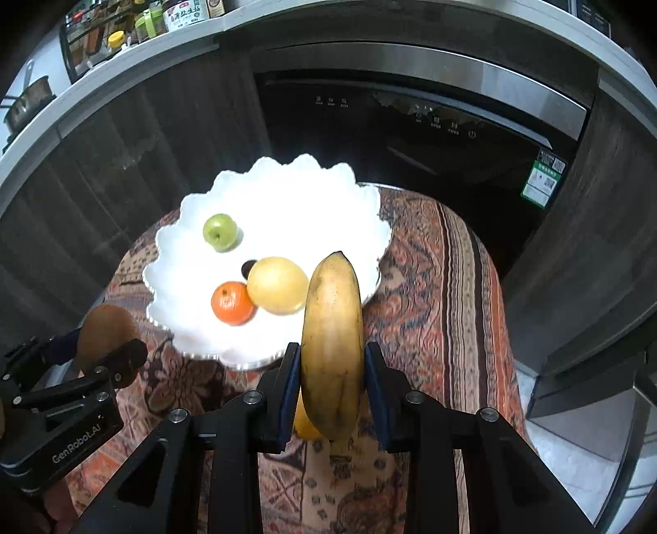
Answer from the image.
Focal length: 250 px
Measured from the camera, the spot at pixel column 209, row 183 is 50 cm away.
In the depth comparison of the spot at pixel column 132, row 191 and the spot at pixel column 215, row 304, the closer one is the spot at pixel column 215, row 304.
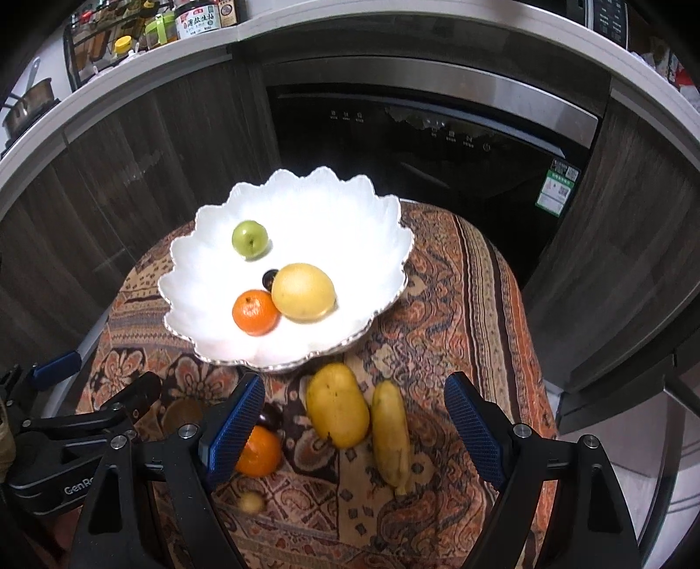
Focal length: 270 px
Measured from the camera, the spot at pixel column 309, row 202 is 35 cm away.
In the depth comparison of the spot at pixel column 461, row 197 and the spot at pixel column 439, row 142, the closer one is the spot at pixel column 439, row 142.
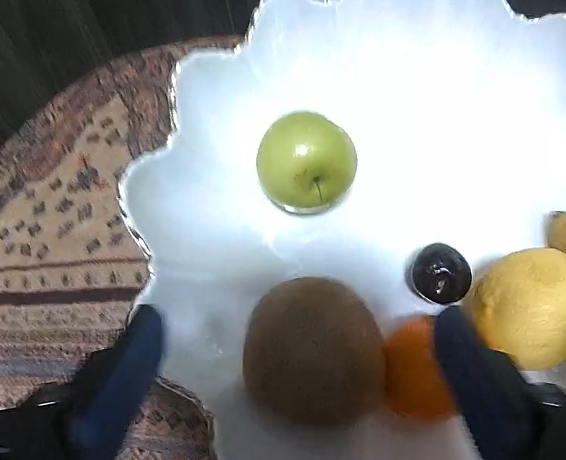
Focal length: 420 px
Measured from the camera, the spot at pixel column 203, row 292 is 17 cm away.
In the depth comparison of the spot at pixel column 54, row 238 and the spot at pixel column 179, row 320, the closer one is the spot at pixel column 179, row 320.
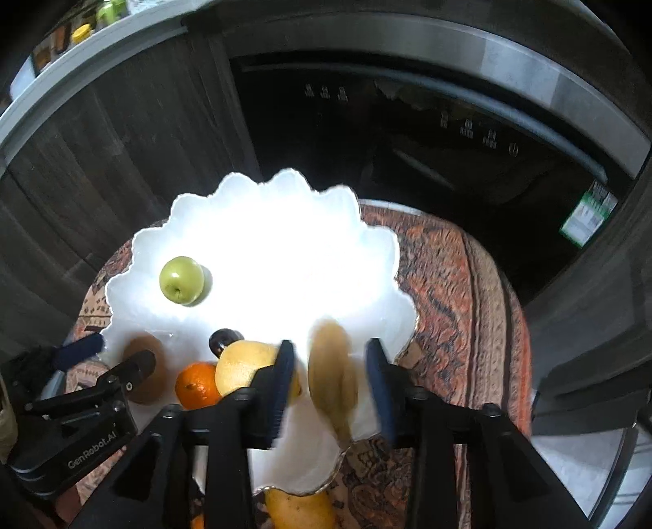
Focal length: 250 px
Measured from the camera, the spot at pixel column 306, row 150 is 39 cm away.
In the depth comparison of the spot at pixel column 376, row 236 and the spot at pixel column 347, row 420, the closer one is the spot at pixel column 347, row 420.
